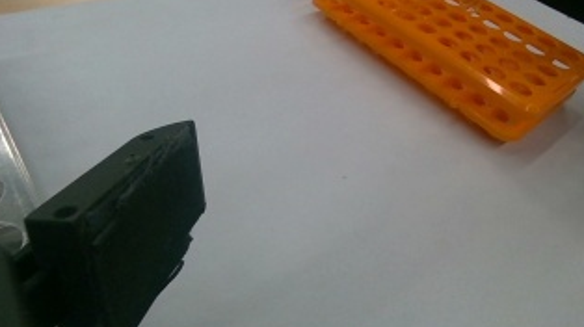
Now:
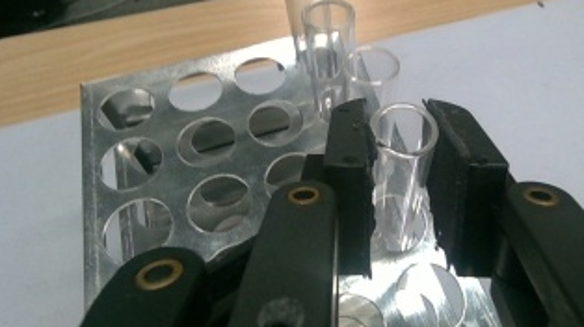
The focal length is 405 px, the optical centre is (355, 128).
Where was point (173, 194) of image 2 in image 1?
out of view
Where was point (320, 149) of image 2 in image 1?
out of view
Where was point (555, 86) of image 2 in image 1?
[182, 26]
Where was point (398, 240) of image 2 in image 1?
out of view
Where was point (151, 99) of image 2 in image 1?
out of view
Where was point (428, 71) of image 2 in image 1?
[78, 24]
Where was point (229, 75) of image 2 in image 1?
out of view
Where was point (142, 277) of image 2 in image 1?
on the gripper
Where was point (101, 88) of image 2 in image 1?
out of view
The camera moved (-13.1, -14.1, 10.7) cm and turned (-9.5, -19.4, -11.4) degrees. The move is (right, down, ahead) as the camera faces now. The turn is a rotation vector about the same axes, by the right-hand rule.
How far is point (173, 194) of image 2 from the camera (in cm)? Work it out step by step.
In image 1: out of view, so can't triangulate
Depth ≈ 12.3 cm
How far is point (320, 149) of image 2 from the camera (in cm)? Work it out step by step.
In image 1: out of view, so can't triangulate
Depth ≈ 12.9 cm
